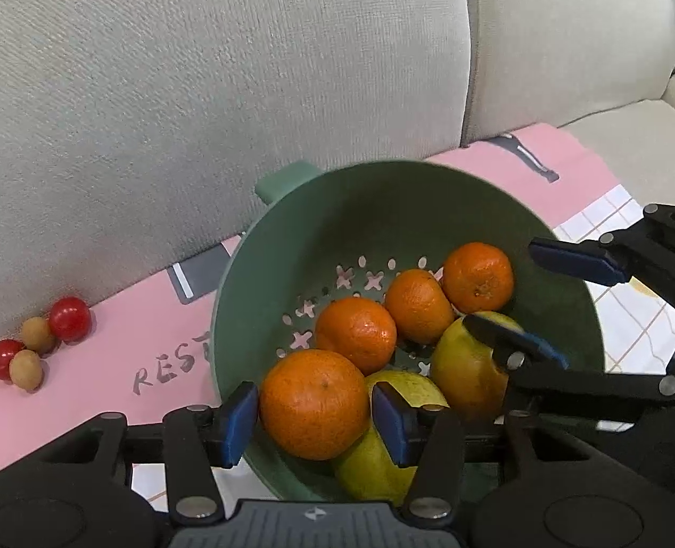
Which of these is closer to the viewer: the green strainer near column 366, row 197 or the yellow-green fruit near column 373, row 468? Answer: The yellow-green fruit
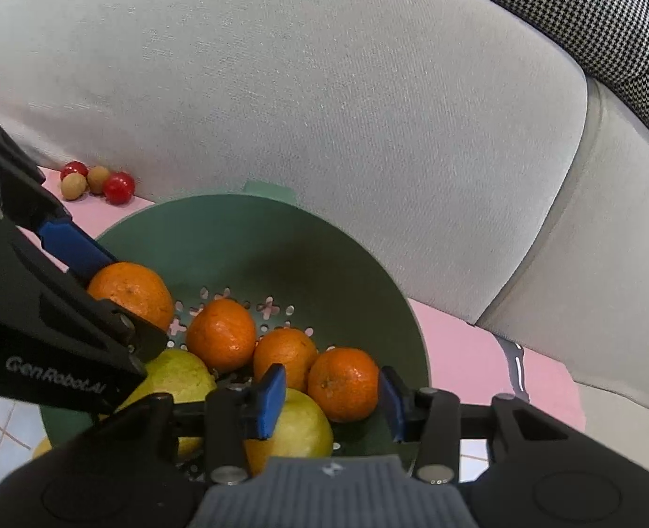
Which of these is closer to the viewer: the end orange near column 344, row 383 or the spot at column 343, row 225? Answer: The end orange near column 344, row 383
